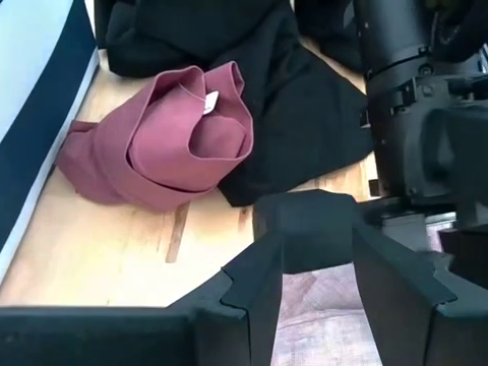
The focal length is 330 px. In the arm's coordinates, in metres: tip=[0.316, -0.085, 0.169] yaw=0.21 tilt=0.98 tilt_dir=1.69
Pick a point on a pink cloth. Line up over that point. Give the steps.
Pink cloth: at (323, 337)
Going straight down, the gripper lands at: (271, 344)
Gap right in the image ≈ 0.040 m
Gap up in the image ≈ 0.007 m
Image right, in the arm's axes = (cos(yaw), sin(yaw)) = (cos(0.21), sin(0.21)) = (0.978, 0.208)
Image up, in the arm's axes = (-sin(yaw), cos(yaw)) = (-0.208, 0.978)
Move = gap right * image right + gap up * image up = 0.040 * (0.978, 0.208) + 0.007 * (-0.208, 0.978) = (0.038, 0.015) m
Target = tip + move = (0.316, -0.085) + (0.038, 0.015) = (0.354, -0.070) m
Length of the move = sqrt(0.038^2 + 0.015^2) = 0.041 m
Already lined up (within 0.02 m)? 0.041 >= 0.02, so no
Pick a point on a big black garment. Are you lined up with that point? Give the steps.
Big black garment: at (163, 35)
Going straight down, the gripper lands at: (271, 344)
Gap right in the image ≈ -0.137 m
Gap up in the image ≈ 0.303 m
Image right, in the arm's axes = (cos(yaw), sin(yaw)) = (cos(0.21), sin(0.21)) = (0.978, 0.208)
Image up, in the arm's axes = (-sin(yaw), cos(yaw)) = (-0.208, 0.978)
Move = gap right * image right + gap up * image up = -0.137 * (0.978, 0.208) + 0.303 * (-0.208, 0.978) = (-0.197, 0.268) m
Target = tip + move = (0.316, -0.085) + (-0.197, 0.268) = (0.119, 0.183) m
Length of the move = sqrt((-0.197)^2 + 0.268^2) = 0.333 m
Lined up (within 0.02 m)? 0.333 >= 0.02, so no
